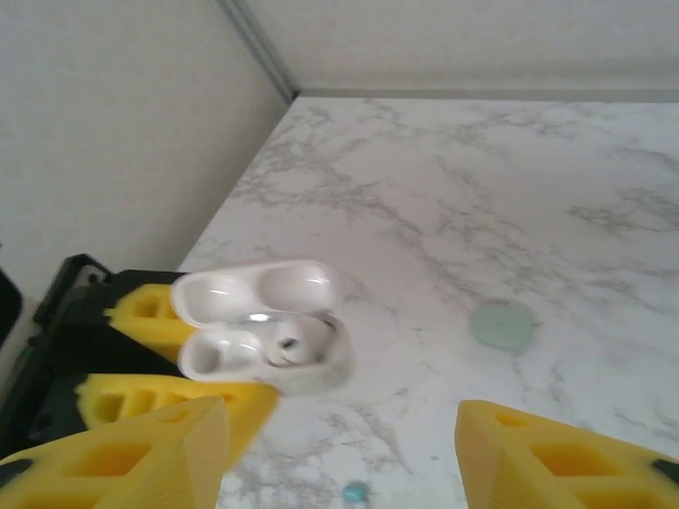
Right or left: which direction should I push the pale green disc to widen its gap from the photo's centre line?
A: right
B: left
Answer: A
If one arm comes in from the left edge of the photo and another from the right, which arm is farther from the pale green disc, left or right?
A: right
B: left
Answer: B
